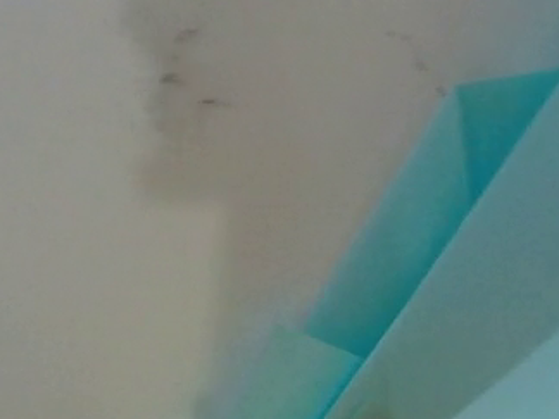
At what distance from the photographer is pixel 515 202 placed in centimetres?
10.1

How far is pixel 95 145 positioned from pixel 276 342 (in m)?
0.035

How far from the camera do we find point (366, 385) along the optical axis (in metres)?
0.093

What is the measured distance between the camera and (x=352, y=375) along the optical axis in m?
0.093

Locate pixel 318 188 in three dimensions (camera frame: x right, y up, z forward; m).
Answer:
(0.005, 0.003, 0.092)

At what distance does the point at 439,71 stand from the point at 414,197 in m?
0.018

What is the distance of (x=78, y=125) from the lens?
81mm

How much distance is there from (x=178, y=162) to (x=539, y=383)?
0.227 ft

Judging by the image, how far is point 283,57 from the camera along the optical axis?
8.8 cm

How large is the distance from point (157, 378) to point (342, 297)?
2.7 cm

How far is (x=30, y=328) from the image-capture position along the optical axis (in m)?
0.082

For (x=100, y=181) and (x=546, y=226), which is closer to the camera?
(x=100, y=181)

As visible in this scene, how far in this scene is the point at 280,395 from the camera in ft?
0.301

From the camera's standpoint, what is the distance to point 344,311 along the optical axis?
9.6cm

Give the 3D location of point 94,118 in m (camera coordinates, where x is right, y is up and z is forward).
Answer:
(-0.021, 0.010, 0.081)

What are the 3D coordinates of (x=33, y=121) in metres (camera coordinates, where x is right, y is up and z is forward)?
(-0.027, 0.010, 0.079)

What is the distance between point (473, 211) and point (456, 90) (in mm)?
18

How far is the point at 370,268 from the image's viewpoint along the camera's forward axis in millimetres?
97

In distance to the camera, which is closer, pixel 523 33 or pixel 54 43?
pixel 54 43

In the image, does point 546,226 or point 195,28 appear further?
point 546,226
